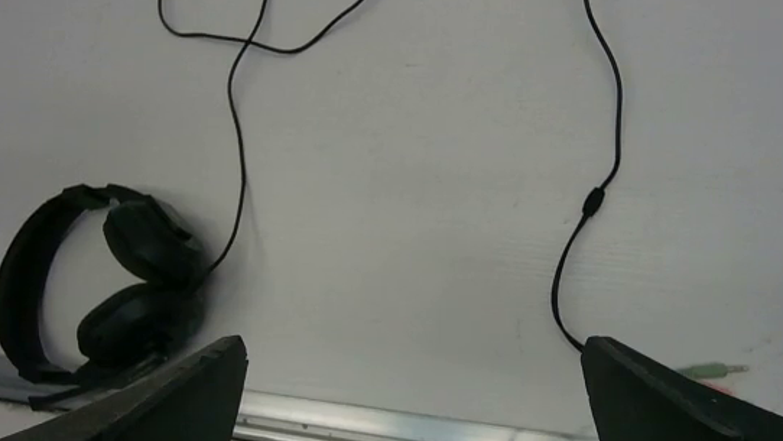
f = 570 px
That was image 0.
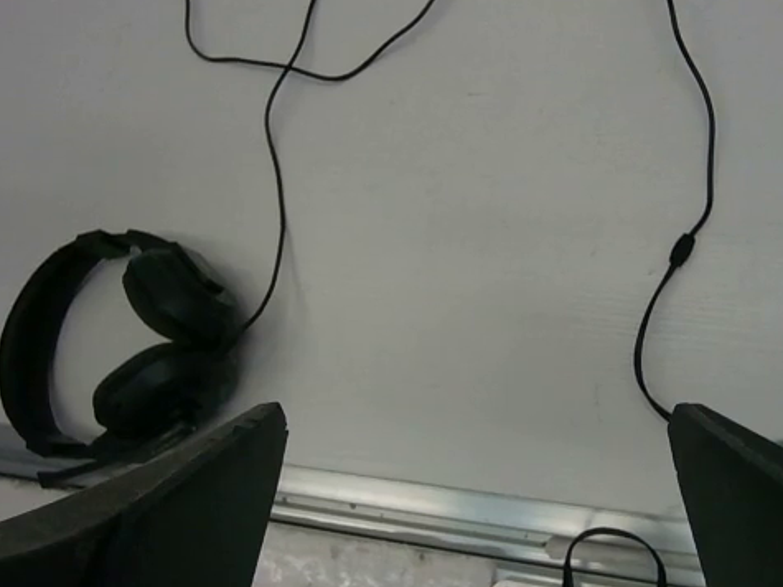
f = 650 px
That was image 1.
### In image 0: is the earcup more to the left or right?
Left.

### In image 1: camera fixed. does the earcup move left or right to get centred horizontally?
Right.

